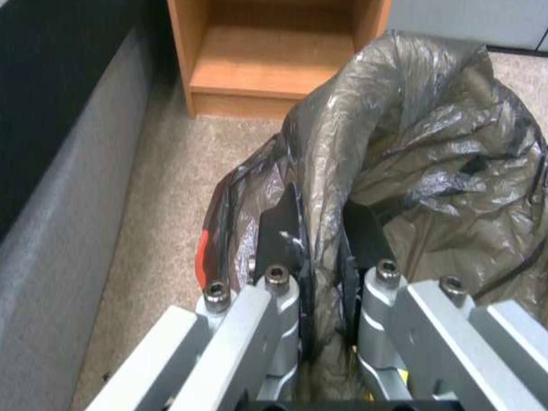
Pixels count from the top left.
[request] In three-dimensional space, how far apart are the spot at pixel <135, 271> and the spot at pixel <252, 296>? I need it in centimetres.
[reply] 47 cm.
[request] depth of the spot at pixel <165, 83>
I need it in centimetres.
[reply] 73 cm.
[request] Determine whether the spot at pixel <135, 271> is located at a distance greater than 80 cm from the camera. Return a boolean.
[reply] False
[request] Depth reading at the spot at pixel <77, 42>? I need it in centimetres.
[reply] 38 cm.
